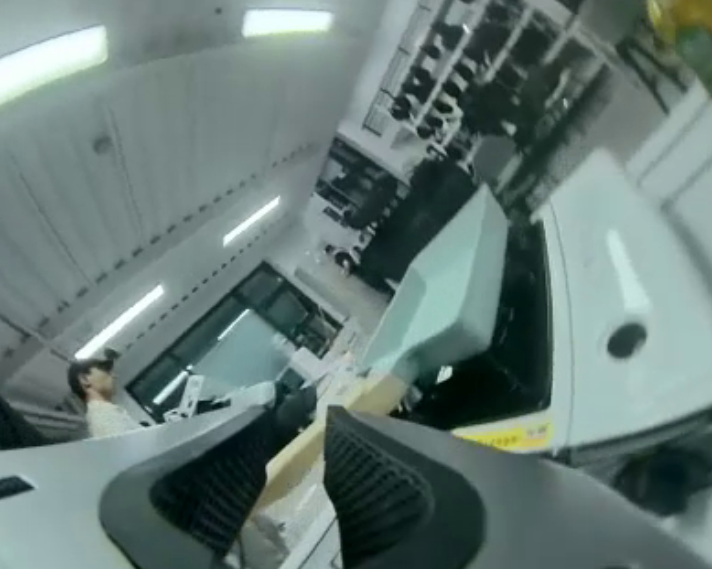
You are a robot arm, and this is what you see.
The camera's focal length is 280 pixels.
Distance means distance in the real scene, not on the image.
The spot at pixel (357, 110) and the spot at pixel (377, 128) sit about 0.73 meters from each other.
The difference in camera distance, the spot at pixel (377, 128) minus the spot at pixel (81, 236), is 5.37 meters.
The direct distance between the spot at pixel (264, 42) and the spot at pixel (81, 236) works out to 2.23 meters.
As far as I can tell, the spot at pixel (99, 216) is 1.61 meters from the camera.
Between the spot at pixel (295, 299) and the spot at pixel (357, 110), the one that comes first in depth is the spot at pixel (295, 299).
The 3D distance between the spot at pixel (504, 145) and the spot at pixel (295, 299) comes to 3.99 meters.
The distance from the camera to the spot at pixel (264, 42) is 1.75 meters.
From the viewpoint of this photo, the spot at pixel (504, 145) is 1.98 meters away.
